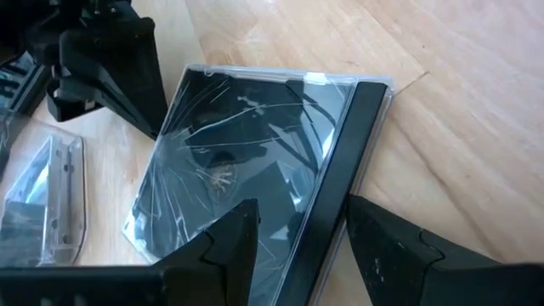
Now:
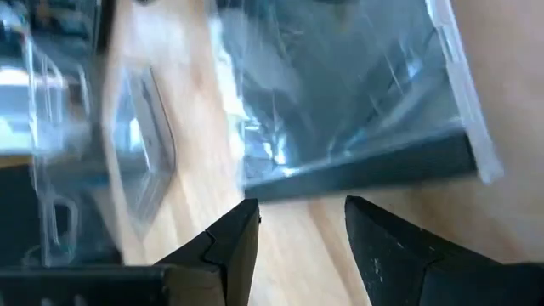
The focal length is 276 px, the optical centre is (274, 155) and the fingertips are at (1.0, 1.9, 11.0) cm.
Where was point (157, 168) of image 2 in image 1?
[52, 256]
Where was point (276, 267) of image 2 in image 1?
out of view
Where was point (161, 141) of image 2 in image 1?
[69, 223]
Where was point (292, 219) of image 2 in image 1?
out of view
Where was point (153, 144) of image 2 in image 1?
[58, 226]
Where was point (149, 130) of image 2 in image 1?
[58, 209]
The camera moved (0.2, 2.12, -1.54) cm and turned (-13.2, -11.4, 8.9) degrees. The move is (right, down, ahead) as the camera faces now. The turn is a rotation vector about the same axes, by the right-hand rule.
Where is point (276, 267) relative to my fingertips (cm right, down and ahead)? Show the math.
Match in image 1: out of view, so can't triangulate
Depth ~ 15.6 cm
Right of the camera = (x - centre x) * depth / focal length = (276 - 274) * 15.6 / 276 = 0.1 cm
Down from the camera = (y - centre y) * depth / focal length = (267 - 155) * 15.6 / 276 = 6.3 cm
From the fingertips = (right, down, depth) - fingertips = (0.1, 6.3, 15.6) - (1.0, 1.9, 11.0) = (-0.9, 4.4, 4.6) cm
Is that point where the fingertips would close? no
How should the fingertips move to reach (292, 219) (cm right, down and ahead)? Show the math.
Match in image 1: out of view, so can't triangulate
Depth ~ 14.4 cm
Right of the camera = (x - centre x) * depth / focal length = (292 - 274) * 14.4 / 276 = 0.9 cm
Down from the camera = (y - centre y) * depth / focal length = (219 - 155) * 14.4 / 276 = 3.3 cm
From the fingertips = (right, down, depth) - fingertips = (0.9, 3.3, 14.4) - (1.0, 1.9, 11.0) = (-0.1, 1.4, 3.4) cm
Is that point where the fingertips would close? no
